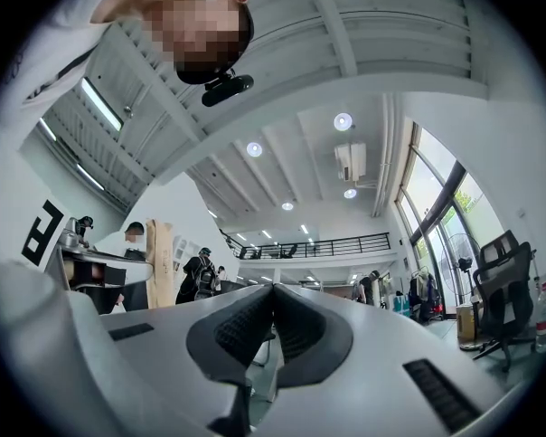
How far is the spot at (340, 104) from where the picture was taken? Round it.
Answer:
129 in
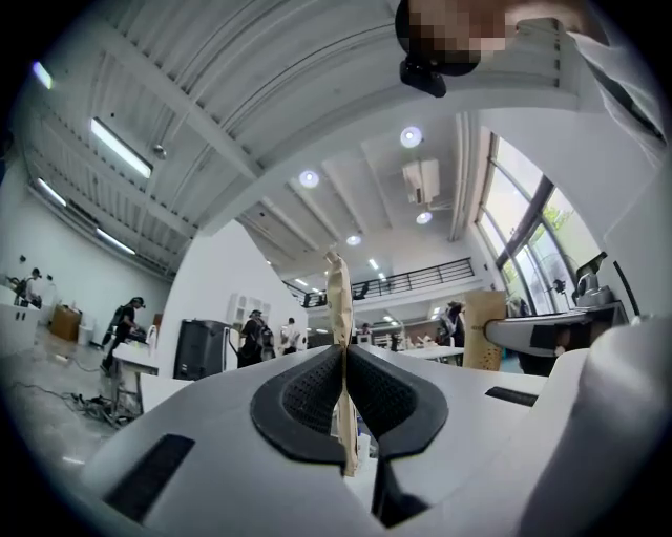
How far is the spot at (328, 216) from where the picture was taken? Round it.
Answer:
271 in
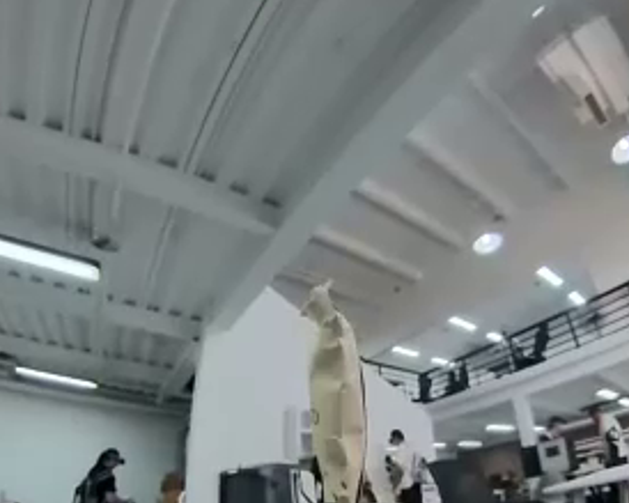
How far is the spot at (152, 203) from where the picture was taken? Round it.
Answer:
93 in
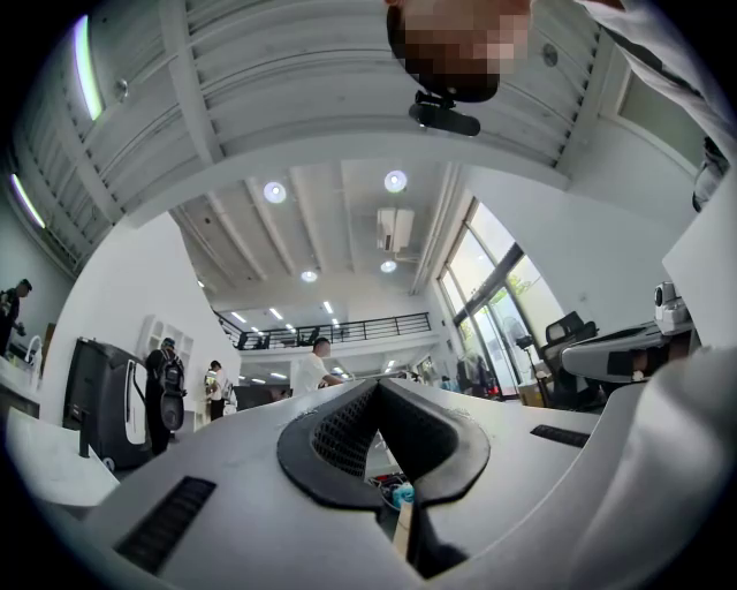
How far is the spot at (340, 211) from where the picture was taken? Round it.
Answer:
209 in
